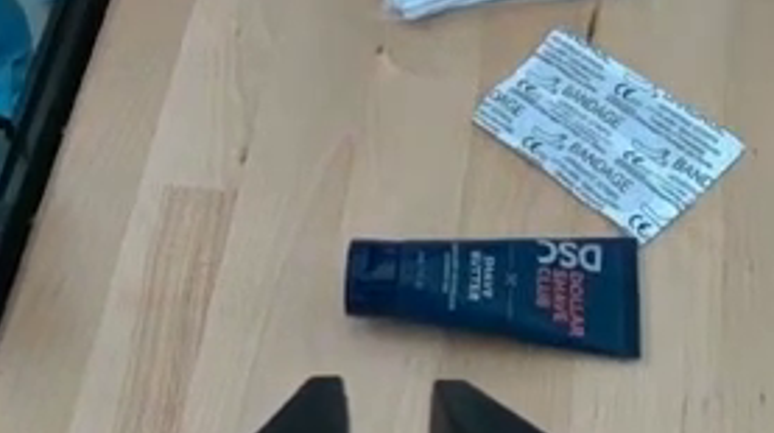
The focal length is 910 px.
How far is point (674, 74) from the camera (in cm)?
35.4
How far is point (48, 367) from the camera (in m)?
0.370
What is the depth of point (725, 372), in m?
0.301
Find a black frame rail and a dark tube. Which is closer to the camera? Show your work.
Black frame rail: pixel (23, 219), depth ≈ 40.7 cm
Dark tube: pixel (498, 294), depth ≈ 31.5 cm
Depths: 31.5 < 40.7
Closer: dark tube
